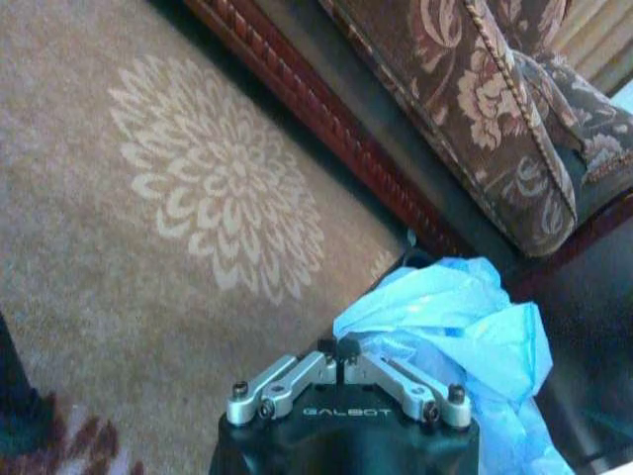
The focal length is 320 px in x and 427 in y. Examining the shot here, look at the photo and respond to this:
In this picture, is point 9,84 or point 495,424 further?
point 9,84

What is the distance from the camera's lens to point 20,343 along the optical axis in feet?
0.917

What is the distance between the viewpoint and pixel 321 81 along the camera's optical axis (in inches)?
28.09

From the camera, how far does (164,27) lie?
0.652 metres

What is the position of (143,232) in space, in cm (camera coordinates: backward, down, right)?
(-40.9, -0.9, -22.7)

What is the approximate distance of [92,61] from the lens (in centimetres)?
48.0

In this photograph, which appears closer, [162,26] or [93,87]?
[93,87]

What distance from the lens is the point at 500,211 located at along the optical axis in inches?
33.90

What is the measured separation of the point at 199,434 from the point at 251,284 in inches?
7.53

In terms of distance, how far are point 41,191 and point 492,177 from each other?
2.826 ft

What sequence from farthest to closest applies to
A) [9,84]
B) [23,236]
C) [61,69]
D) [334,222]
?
1. [334,222]
2. [61,69]
3. [9,84]
4. [23,236]

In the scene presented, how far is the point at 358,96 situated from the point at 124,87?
0.466 m

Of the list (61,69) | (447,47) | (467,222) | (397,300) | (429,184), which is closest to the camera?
(397,300)

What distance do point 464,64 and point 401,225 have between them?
528mm

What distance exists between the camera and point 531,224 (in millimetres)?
903

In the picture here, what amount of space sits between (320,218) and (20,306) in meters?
0.542

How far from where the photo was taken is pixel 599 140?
1.042 m

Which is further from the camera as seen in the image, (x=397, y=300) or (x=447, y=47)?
(x=447, y=47)

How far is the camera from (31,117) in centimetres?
37.8

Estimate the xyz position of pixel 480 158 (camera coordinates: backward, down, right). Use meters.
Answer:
(-0.761, -0.146, 0.377)

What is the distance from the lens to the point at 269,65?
2.203 feet

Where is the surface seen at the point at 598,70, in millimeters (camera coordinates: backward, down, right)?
(-2516, -1001, 2177)

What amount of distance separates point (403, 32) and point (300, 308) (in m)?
0.429
